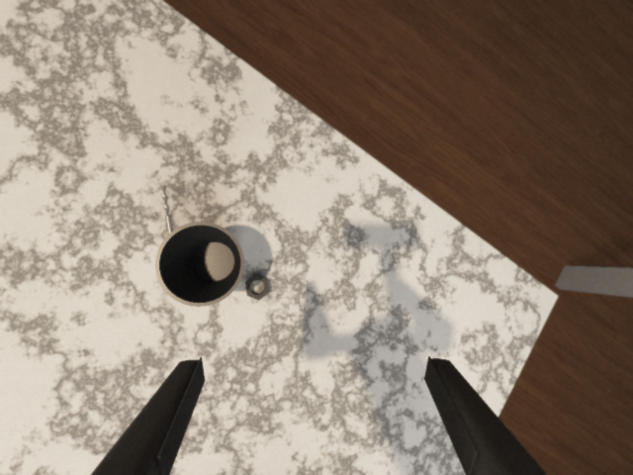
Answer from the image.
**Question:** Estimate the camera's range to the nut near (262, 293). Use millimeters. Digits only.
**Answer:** 370

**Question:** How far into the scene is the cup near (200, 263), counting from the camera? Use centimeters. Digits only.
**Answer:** 36.7

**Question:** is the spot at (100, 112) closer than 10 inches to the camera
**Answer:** no

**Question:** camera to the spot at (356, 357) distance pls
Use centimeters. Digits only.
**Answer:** 40.1

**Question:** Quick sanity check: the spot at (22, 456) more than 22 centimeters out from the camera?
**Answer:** yes

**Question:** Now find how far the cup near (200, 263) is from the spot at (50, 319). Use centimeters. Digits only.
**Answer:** 16.0

